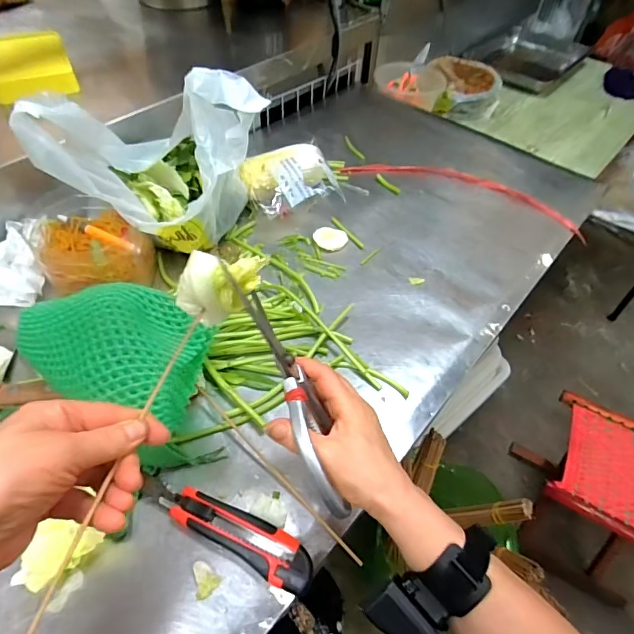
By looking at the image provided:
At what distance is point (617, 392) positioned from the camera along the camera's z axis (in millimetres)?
1277

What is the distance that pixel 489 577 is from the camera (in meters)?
0.300

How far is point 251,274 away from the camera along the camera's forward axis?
0.331 meters

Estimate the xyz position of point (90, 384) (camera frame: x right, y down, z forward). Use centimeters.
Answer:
(-20.9, 6.2, 40.1)

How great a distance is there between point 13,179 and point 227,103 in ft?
1.076

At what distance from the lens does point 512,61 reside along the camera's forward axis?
4.681 ft

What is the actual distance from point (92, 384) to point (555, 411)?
47.90 inches

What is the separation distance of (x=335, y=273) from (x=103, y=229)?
12.70 inches

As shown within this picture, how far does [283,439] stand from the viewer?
316 mm

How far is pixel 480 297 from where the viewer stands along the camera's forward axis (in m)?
0.611

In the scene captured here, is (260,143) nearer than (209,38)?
Yes

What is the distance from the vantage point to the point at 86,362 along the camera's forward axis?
40.8 cm

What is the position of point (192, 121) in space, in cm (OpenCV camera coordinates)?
(-16.3, -25.6, 56.6)

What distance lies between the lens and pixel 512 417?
1.235 metres

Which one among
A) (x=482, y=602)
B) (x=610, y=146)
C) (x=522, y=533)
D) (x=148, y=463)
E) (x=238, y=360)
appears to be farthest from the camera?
(x=610, y=146)

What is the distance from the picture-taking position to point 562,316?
4.817ft

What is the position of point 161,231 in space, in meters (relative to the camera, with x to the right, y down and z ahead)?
(-0.196, -0.108, 0.546)

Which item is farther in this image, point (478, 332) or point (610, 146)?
point (610, 146)

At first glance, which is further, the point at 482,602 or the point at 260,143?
the point at 260,143

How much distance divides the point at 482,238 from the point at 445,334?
22.6 centimetres

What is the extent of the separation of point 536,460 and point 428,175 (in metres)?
0.780

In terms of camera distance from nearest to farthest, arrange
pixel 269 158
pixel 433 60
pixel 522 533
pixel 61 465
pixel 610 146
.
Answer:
pixel 61 465 → pixel 269 158 → pixel 522 533 → pixel 610 146 → pixel 433 60

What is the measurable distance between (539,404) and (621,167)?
3.070ft
